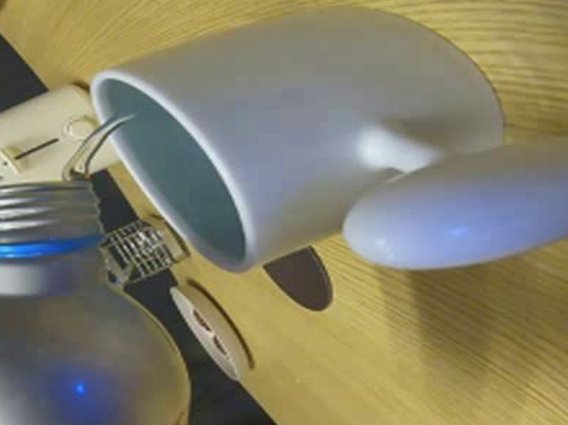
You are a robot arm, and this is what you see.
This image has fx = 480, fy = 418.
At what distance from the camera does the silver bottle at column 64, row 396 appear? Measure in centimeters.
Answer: 8.0
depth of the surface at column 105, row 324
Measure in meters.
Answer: 0.095
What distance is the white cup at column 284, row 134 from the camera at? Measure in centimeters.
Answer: 11.2
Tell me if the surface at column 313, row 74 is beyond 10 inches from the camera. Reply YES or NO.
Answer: NO
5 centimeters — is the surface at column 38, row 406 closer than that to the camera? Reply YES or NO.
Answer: NO
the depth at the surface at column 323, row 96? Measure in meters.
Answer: 0.117
